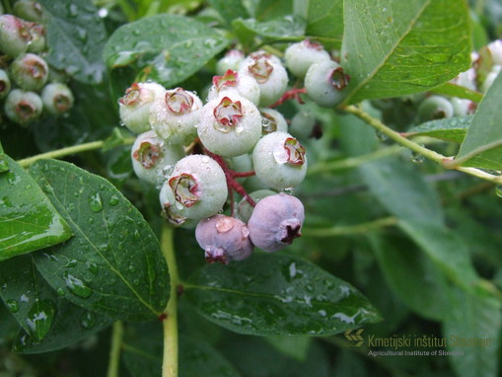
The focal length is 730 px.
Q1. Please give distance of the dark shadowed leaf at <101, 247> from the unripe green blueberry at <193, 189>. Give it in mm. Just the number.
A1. 25

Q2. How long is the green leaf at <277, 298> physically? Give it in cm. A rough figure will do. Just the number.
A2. 4

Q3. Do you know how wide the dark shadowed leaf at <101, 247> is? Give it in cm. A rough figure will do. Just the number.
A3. 2

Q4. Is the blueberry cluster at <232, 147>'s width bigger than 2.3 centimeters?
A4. Yep

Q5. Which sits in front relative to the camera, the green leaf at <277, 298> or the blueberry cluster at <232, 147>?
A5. blueberry cluster

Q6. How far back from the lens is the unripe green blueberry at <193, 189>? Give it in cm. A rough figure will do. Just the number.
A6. 14

